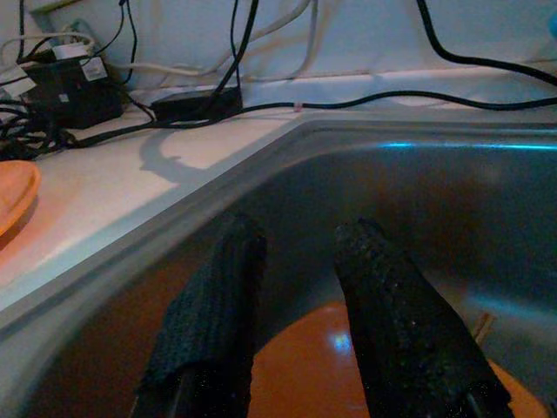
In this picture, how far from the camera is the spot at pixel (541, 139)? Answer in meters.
0.276
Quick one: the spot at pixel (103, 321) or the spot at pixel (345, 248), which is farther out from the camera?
spot at pixel (103, 321)
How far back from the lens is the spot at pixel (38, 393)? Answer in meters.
0.151
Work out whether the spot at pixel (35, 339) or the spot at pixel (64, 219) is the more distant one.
spot at pixel (64, 219)
